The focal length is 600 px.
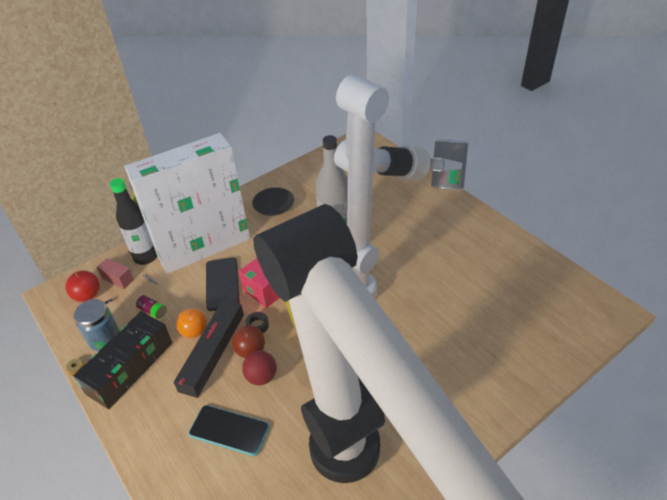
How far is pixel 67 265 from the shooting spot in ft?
8.28

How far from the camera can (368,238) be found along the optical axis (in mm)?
1212

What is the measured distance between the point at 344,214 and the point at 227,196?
0.27 metres

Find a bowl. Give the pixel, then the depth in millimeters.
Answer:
(273, 201), 1576 millimeters

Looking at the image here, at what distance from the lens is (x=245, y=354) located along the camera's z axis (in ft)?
3.93

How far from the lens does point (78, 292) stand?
4.334ft

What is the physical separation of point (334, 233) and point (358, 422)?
35.4cm

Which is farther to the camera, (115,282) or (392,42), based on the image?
(392,42)

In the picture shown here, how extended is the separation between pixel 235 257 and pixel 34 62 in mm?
1151

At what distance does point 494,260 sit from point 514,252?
0.188 ft

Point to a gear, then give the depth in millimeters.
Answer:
(73, 366), 1236 millimeters

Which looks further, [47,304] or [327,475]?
[47,304]

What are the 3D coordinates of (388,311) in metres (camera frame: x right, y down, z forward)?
(0.121, 0.134, 1.306)

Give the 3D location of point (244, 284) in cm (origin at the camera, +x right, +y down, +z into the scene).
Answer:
(-19.9, 7.8, 134.1)

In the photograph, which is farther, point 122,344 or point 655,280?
point 655,280

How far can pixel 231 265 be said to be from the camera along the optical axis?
1414 mm

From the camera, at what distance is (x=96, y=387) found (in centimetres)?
112.4

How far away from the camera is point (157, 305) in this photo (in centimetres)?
130.6

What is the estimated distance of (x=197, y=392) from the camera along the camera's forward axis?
45.95 inches

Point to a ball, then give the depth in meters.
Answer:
[259,367], 1.146 meters
